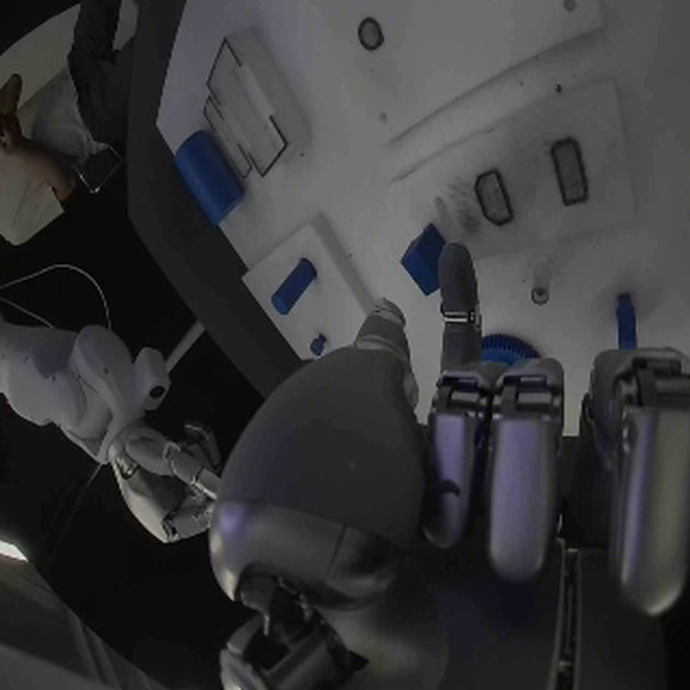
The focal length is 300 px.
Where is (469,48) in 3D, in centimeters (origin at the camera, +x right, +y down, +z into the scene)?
(4.4, -9.5, 8.6)

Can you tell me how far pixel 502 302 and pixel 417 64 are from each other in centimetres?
12.0

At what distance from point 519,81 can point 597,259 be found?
81mm

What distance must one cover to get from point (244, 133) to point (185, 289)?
0.448 m

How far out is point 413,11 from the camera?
0.089 metres

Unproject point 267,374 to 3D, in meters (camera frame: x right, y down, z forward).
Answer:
(-0.146, 0.044, 0.555)

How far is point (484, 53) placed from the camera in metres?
0.084

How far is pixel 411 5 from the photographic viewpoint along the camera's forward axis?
88 millimetres

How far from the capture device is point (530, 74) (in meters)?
0.083

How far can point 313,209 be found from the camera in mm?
209

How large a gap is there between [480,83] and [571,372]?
6.18 inches

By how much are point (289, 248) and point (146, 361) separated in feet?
0.777

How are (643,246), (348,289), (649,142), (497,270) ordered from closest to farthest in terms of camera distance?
(649,142)
(643,246)
(497,270)
(348,289)

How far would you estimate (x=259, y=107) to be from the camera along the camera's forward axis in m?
0.154

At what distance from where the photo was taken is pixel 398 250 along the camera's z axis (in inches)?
7.36

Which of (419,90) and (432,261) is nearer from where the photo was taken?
(419,90)

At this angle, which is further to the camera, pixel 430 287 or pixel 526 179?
pixel 430 287

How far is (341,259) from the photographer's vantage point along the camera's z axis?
0.707 feet

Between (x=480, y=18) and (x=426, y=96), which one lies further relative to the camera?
(x=426, y=96)

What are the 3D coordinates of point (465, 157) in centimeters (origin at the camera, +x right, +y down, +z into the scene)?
(5.2, -7.0, 11.6)

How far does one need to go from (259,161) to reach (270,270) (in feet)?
0.322

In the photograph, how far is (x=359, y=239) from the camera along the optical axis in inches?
7.95

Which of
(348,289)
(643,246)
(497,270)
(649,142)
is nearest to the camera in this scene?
(649,142)
